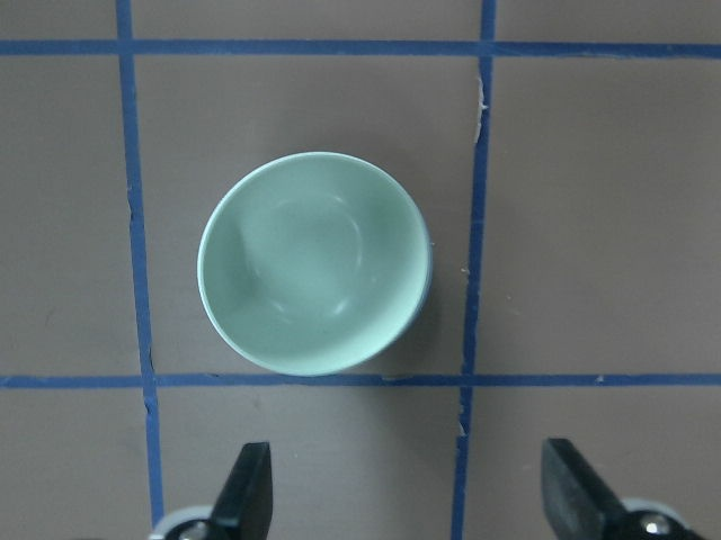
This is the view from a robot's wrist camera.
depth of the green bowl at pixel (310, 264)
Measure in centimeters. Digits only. 36.7
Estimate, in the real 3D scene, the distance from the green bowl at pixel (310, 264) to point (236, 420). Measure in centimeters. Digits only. 13.8
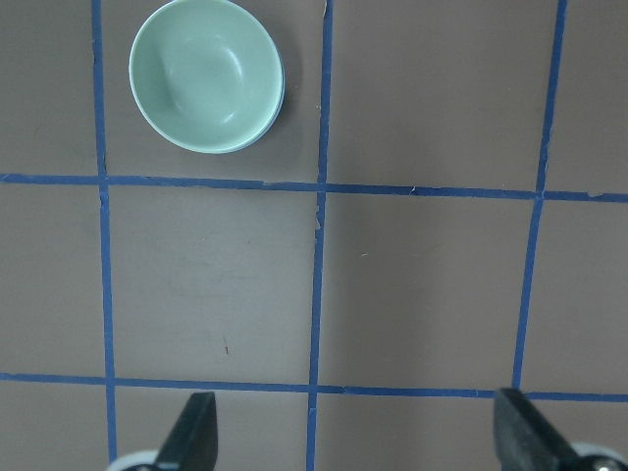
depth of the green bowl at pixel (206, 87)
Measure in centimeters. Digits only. 47.1
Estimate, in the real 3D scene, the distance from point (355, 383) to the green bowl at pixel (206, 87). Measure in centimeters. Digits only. 37.2
